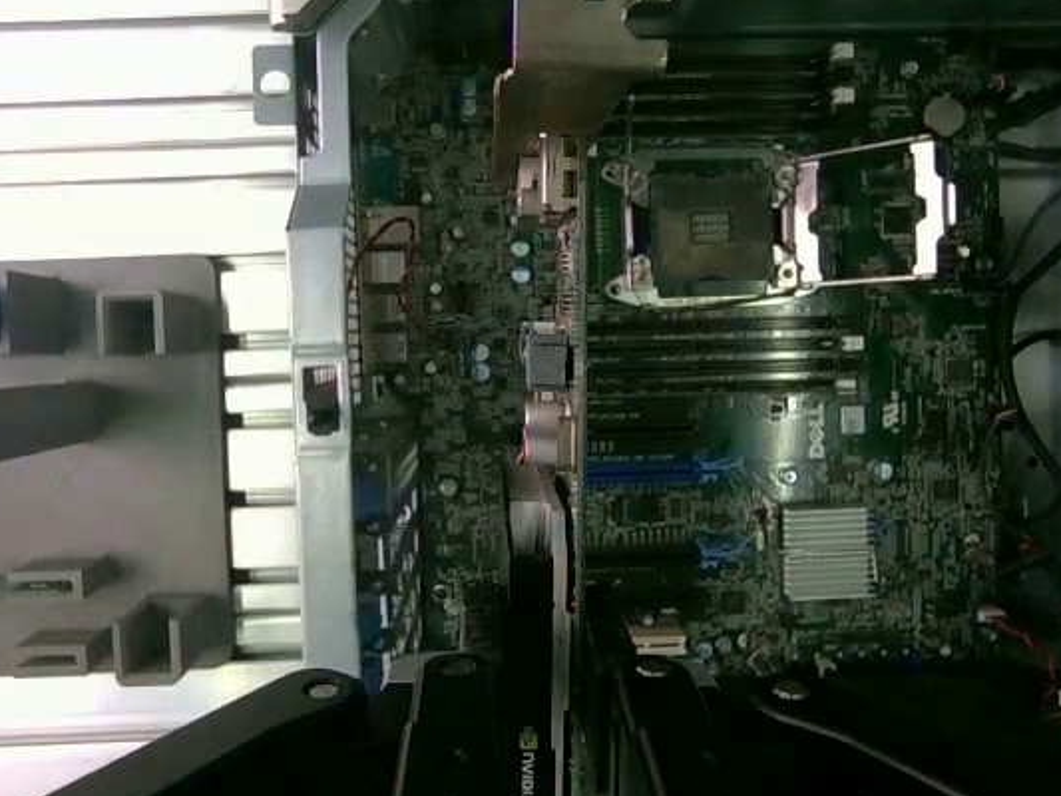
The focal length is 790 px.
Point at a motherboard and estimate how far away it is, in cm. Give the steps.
Pixel: (783, 414)
Opposite edges: (670, 71), (694, 658)
Size in the image = sqrt((694 - 670)^2 + (658 - 71)^2) = 587 px
Physical size ≈ 28.1 cm
Distance = focal length * physical size / size in the image = 790 * 28.1 / 587 = 37.8 cm
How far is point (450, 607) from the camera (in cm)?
38.1
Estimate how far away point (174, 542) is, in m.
0.39
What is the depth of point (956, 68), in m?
0.38
